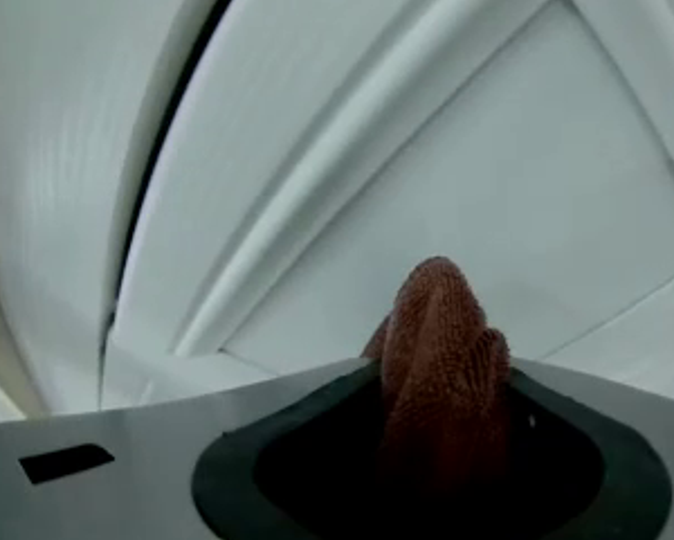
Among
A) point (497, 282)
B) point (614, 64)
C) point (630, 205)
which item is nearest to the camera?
point (614, 64)

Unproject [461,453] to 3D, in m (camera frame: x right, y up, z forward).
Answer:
(0.030, -0.050, 0.084)

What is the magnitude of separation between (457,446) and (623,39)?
0.107 metres

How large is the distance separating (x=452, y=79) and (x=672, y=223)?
9.6cm

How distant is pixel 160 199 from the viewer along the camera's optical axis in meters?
0.102

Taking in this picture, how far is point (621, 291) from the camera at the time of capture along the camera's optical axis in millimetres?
105

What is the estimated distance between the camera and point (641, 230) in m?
0.084

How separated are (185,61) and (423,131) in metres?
0.060

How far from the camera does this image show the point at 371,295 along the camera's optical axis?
0.391 ft

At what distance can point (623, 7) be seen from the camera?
0.039 m

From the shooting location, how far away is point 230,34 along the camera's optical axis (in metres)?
0.063

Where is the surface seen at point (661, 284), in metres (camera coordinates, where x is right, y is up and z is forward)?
(0.128, -0.013, 0.100)

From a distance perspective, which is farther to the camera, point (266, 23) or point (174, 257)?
point (174, 257)

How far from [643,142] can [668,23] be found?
0.111 feet

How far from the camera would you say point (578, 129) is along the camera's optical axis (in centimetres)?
6.4

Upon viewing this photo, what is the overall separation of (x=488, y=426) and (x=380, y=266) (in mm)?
56

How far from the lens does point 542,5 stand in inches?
1.78

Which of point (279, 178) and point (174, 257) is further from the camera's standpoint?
point (174, 257)

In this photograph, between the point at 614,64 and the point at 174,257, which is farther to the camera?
the point at 174,257

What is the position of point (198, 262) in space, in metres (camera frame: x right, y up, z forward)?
(-0.047, 0.002, 0.119)

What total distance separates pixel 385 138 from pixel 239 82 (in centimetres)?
3.6

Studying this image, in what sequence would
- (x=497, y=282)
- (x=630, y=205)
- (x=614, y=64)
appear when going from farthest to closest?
1. (x=497, y=282)
2. (x=630, y=205)
3. (x=614, y=64)

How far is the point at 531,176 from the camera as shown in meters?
0.076
